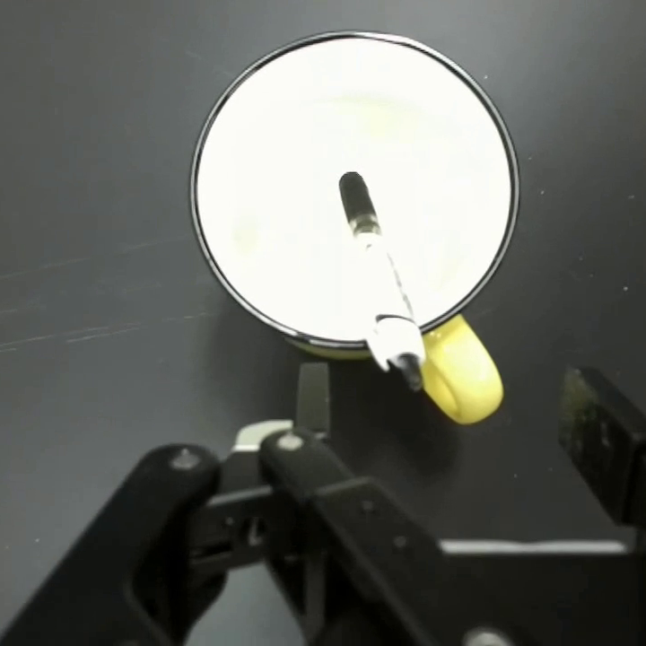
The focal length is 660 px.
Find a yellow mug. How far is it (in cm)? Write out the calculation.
Position in the image: (353, 101)
Endpoints: (192, 209), (510, 235)
Size in the image = √((510 − 192)² + (235 − 209)²) = 319 px
Physical size ≈ 9.1 cm
Distance = focal length × physical size / size in the image = 660 × 9.1 / 319 = 18.8 cm
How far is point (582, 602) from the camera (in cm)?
8.6
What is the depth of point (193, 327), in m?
0.271
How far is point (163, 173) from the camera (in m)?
0.280
